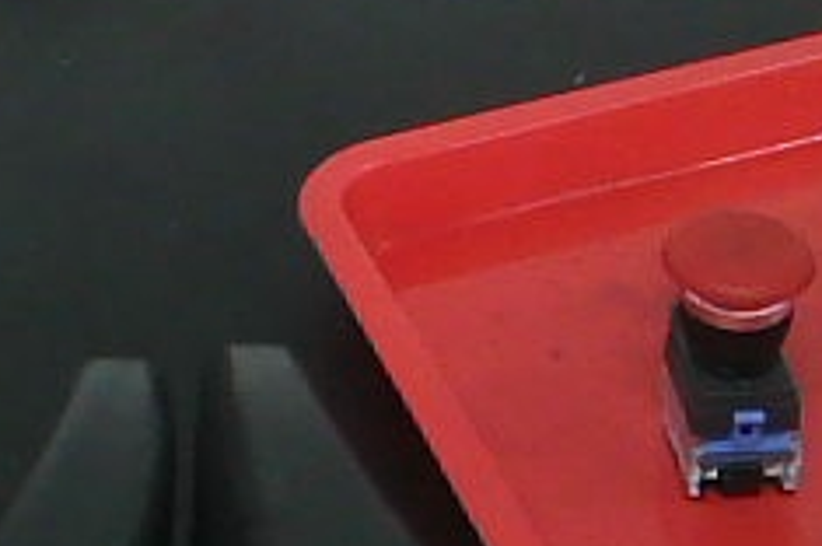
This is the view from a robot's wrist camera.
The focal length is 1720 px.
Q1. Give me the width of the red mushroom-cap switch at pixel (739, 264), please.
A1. 37 millimeters

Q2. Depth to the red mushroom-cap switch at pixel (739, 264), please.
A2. 454 millimeters

